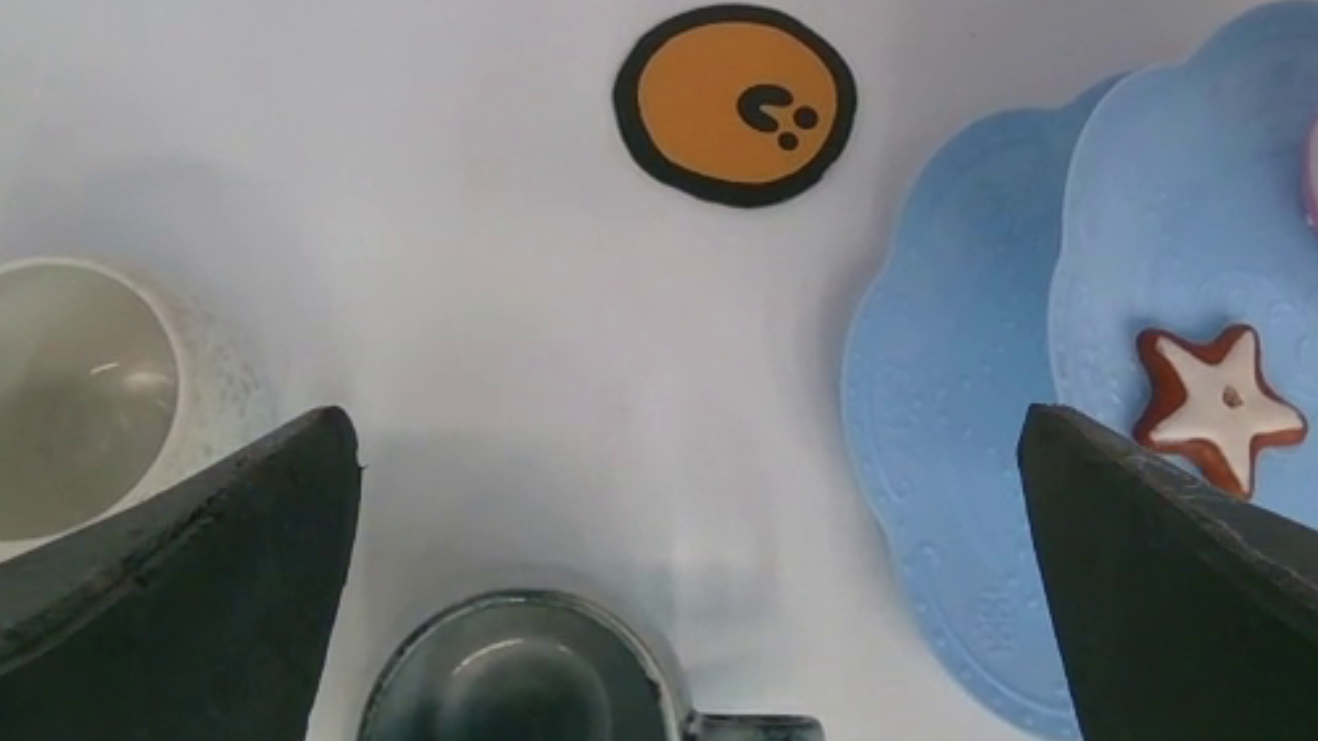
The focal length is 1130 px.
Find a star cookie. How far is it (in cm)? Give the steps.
Pixel: (1219, 417)
Edges: (1147, 411), (1298, 411)
Apparent span = 1298 - 1147 = 151 px
Real span ~ 4.1 cm
Depth = focal length * real span / apparent span = 1130 * 4.1 / 151 = 30.7 cm
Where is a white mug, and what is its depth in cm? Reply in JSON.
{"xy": [64, 391], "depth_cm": 34.8}
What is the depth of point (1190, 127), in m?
0.320
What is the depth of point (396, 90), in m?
0.408
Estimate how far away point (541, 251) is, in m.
0.399
